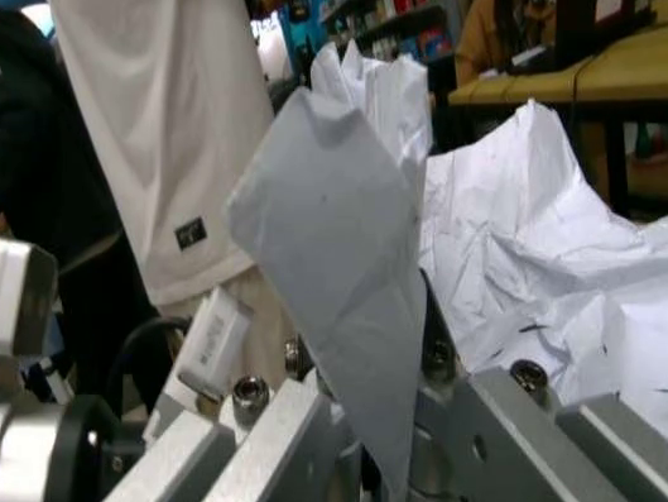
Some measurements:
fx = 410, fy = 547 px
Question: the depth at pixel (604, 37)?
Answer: about 1281 mm

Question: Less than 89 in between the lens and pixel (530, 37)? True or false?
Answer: true

